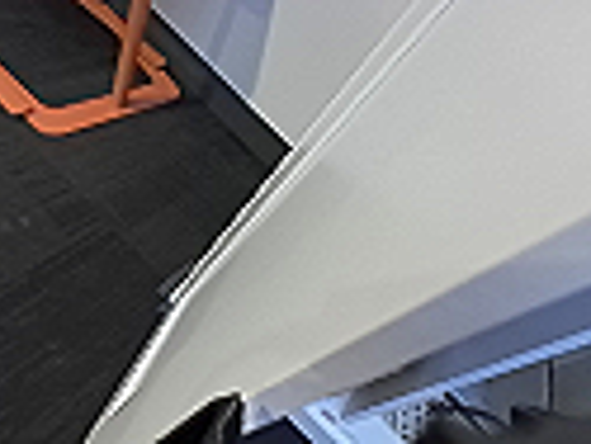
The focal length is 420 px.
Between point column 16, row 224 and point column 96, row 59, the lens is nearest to point column 16, row 224.
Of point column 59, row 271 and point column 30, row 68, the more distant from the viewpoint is point column 30, row 68.
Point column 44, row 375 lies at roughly 24.6 inches from the camera.
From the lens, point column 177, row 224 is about 35.1 inches away.
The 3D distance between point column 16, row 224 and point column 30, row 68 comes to 15.1 inches.
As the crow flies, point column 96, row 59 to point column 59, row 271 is 22.5 inches.
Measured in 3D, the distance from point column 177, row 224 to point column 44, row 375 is 14.7 inches.
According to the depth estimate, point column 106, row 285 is 29.1 inches from the camera.
